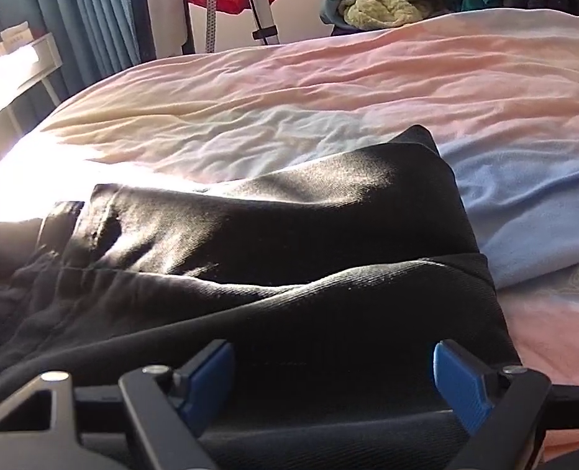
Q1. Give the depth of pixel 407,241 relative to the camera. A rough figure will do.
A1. About 9 inches

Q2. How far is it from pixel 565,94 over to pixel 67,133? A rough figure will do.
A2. About 25 inches

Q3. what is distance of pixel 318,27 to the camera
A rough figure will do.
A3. About 65 inches

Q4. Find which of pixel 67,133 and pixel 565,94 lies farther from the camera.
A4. Pixel 67,133

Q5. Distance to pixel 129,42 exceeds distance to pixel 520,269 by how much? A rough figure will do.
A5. About 57 inches

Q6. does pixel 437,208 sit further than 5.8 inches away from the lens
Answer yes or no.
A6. Yes

